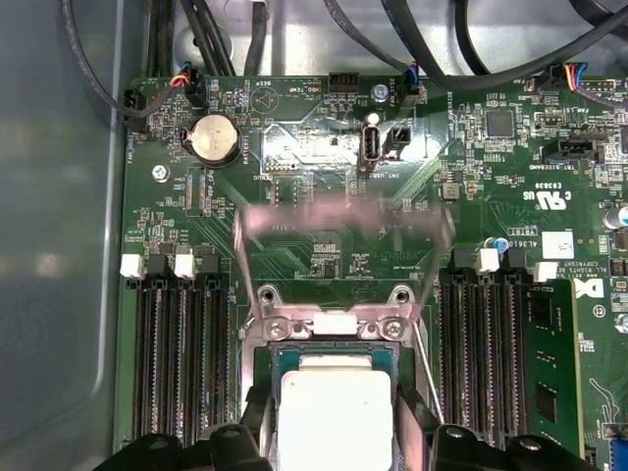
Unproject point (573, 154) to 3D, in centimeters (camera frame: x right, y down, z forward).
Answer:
(10.7, -3.5, 15.7)

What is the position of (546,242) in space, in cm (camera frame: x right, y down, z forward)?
(9.9, 0.1, 16.3)

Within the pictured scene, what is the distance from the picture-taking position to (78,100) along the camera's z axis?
0.140 meters

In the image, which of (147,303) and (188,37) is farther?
(188,37)

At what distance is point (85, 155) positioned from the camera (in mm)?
145

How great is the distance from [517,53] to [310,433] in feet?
0.638

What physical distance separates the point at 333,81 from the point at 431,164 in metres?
0.055

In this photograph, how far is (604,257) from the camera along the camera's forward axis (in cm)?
16.2

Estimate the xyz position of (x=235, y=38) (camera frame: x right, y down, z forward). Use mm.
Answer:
(-38, -99, 191)

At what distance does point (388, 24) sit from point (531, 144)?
88mm

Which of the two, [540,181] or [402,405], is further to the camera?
[540,181]

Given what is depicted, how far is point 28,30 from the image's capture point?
0.116 metres

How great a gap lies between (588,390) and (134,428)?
18.5 centimetres

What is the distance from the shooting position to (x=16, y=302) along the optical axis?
0.363 ft

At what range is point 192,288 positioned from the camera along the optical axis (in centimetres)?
15.6

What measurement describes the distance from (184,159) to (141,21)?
77 mm

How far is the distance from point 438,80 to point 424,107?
0.063ft

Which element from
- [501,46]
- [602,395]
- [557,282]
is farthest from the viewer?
[501,46]

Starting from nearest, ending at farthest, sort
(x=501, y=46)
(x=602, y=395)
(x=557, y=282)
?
(x=557, y=282)
(x=602, y=395)
(x=501, y=46)

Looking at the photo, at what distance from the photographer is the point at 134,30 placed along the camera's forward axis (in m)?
0.179

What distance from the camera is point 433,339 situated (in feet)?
0.520

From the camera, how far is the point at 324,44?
18.7 centimetres

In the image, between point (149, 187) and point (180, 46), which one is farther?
point (180, 46)
